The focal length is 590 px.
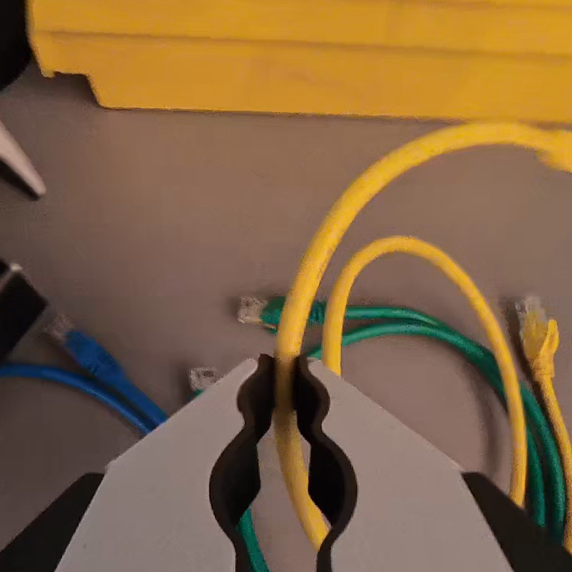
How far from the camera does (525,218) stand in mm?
321

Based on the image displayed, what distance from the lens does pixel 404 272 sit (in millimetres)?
300

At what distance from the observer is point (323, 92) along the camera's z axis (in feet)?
1.03

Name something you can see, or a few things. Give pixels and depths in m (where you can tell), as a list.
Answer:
- yellow bin [357,12]: 0.266 m
- yellow cord [478,300]

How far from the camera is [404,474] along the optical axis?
0.09 meters

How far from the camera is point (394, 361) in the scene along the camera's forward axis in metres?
0.28

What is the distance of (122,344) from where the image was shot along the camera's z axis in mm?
267
